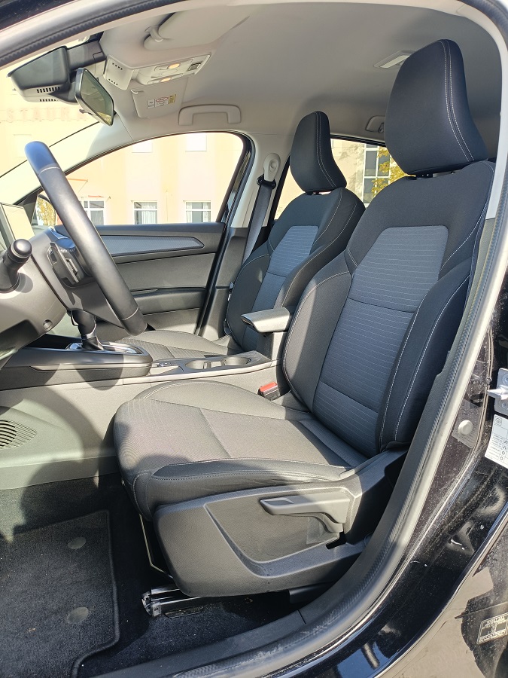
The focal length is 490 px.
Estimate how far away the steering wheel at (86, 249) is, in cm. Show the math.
Edge pixels: (31, 142), (140, 334)
Physical size ≈ 38.6 cm
Size in pixels = √((140 − 31)² + (334 − 142)²) = 221 px
Depth = focal length × physical size ÷ size in pixels = 490 × 38.6 ÷ 221 = 85.6 cm
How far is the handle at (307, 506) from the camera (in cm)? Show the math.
Edge pixels: (260, 500), (343, 525)
Physical size ≈ 14.4 cm
Size in pixels = √((343 − 260)² + (525 − 500)²) = 87 px
Depth = focal length × physical size ÷ size in pixels = 490 × 14.4 ÷ 87 = 81.1 cm
